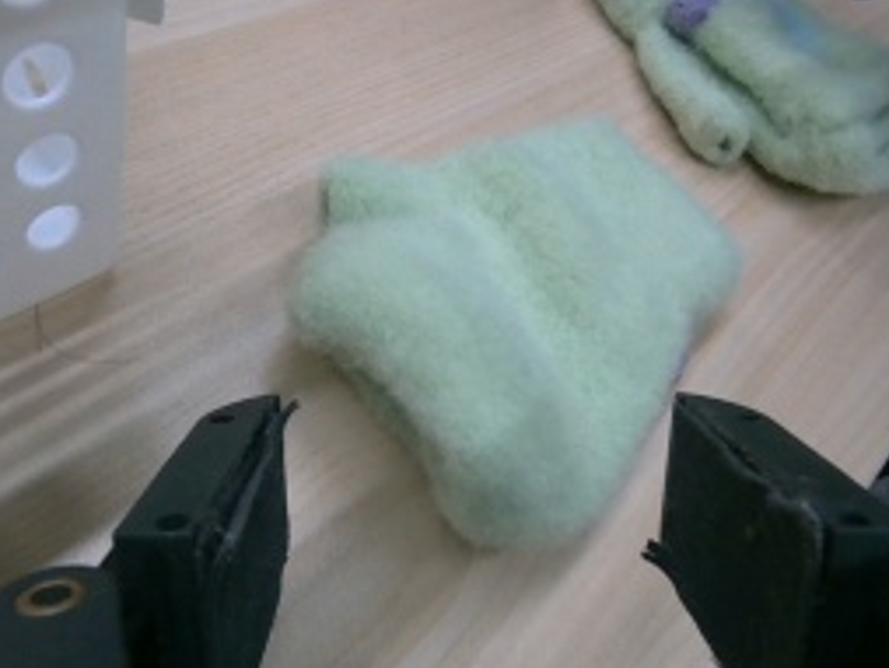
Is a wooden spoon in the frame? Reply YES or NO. NO.
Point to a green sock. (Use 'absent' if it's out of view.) (519, 306)
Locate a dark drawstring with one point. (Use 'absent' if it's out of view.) absent
